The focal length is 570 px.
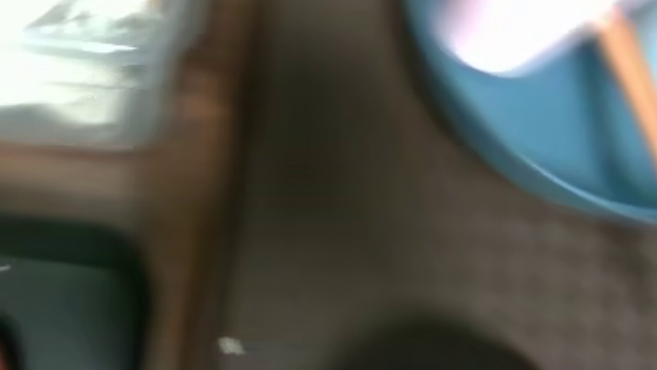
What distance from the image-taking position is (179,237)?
0.235 m

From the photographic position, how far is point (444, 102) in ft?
0.903

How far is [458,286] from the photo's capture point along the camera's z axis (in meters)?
0.260

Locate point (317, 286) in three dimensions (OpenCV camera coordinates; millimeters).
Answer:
(-5, 44, 244)

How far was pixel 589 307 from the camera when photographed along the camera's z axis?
273 mm

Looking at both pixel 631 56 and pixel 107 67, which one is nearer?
pixel 107 67

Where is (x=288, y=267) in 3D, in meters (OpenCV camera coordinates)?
(-0.018, 0.035, 0.243)

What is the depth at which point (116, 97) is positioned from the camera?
7.88 inches

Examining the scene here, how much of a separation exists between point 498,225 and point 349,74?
0.326ft

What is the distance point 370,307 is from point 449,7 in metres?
0.140

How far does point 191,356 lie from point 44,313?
2.43 inches

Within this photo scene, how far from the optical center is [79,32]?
0.522ft

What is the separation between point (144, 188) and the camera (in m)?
0.240

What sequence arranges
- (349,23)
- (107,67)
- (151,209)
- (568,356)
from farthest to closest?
1. (349,23)
2. (568,356)
3. (151,209)
4. (107,67)

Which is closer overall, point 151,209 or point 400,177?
point 151,209

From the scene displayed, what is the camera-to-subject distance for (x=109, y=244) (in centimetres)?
22.7

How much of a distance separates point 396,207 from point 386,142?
3.2 centimetres

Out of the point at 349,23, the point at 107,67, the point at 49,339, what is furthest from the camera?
the point at 349,23

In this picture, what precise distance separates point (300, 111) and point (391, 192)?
56 millimetres

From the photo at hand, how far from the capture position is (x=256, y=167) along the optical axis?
0.255 metres

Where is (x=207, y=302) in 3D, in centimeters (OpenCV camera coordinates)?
(-5.0, 4.8, 22.6)

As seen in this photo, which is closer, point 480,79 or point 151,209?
point 151,209

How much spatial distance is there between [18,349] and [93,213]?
0.063 m
